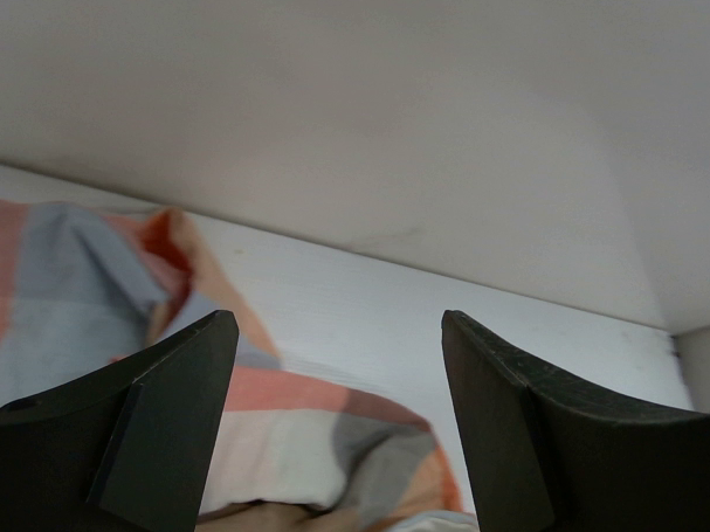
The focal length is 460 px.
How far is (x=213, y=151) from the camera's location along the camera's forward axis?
29.4cm

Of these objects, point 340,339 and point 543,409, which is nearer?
point 543,409

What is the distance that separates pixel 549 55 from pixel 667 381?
58.8 cm

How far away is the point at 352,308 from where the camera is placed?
0.41 m

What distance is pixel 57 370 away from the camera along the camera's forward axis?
259mm

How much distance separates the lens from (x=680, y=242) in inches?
16.39

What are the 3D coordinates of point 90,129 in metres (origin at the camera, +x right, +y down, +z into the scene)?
(-0.159, -0.082, 0.274)

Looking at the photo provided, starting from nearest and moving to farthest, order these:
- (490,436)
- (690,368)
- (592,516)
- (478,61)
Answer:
(592,516), (490,436), (478,61), (690,368)

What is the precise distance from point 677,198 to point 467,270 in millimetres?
188

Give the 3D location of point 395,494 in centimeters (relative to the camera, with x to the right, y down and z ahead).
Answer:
(3.0, 16.9, 33.7)

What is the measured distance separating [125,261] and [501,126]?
9.82 inches

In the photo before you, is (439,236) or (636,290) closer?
(439,236)

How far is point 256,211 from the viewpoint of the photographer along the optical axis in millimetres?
361

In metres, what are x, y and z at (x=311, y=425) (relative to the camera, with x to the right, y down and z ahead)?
(-0.031, 0.113, 0.325)

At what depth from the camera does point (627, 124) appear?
0.27 meters

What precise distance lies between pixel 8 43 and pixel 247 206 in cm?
17.1

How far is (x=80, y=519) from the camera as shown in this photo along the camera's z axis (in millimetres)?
69

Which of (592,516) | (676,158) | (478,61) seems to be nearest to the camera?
(592,516)

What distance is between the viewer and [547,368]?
93 millimetres

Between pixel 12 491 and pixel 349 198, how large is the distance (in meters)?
0.30

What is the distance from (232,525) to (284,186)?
0.22 metres

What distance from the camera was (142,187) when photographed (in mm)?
331

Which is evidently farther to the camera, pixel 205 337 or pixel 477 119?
pixel 477 119
